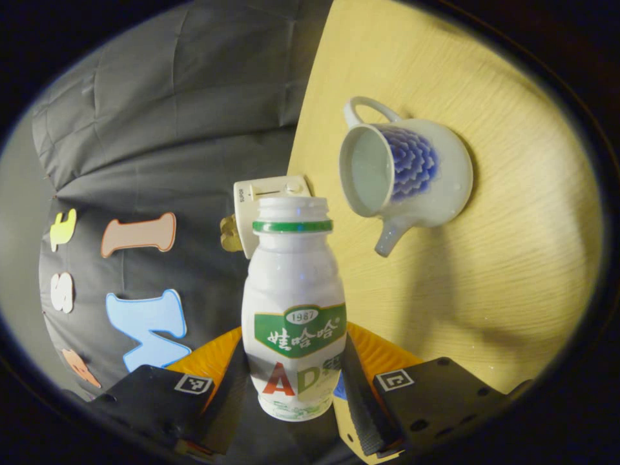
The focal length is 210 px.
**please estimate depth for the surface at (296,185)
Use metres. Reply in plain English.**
It's 0.472 m away.

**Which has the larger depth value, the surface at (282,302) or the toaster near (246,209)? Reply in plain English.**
The toaster near (246,209) is the farther one.

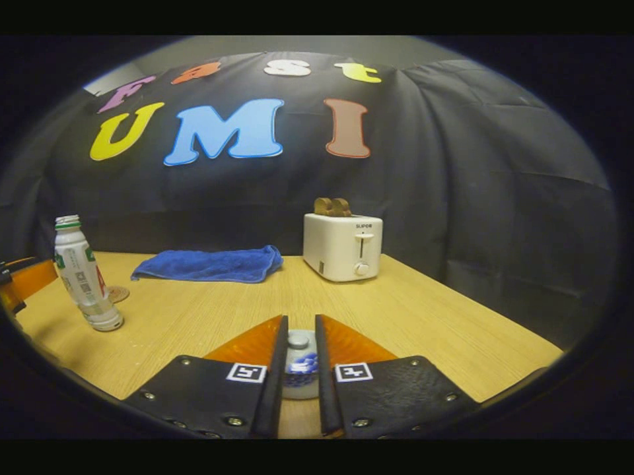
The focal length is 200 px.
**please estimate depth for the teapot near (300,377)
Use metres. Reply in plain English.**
It's 0.098 m away.

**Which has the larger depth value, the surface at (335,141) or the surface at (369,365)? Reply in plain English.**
The surface at (335,141) is the farther one.

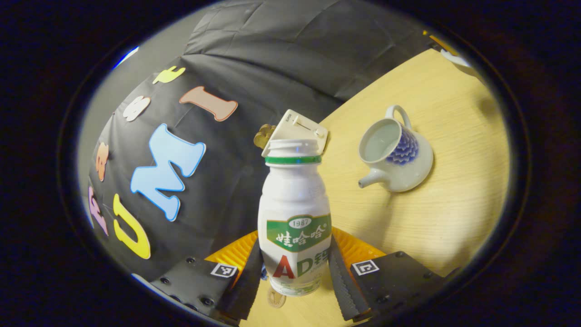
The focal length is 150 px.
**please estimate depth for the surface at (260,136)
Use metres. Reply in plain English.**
It's 0.493 m away.

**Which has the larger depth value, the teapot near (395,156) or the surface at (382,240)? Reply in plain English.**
The surface at (382,240) is the farther one.

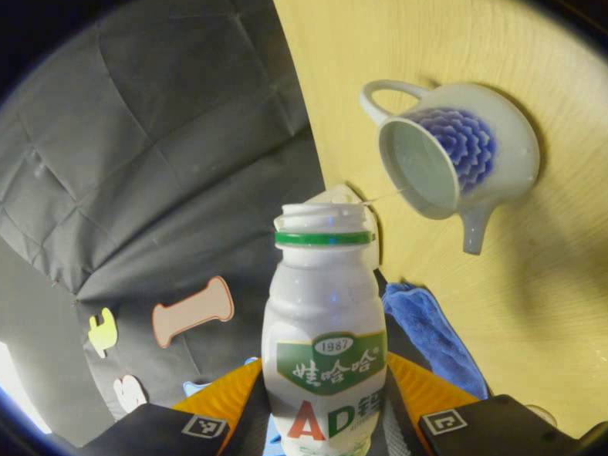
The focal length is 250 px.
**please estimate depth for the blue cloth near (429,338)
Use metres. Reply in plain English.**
It's 0.398 m away.

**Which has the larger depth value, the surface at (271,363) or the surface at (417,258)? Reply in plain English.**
The surface at (417,258) is the farther one.

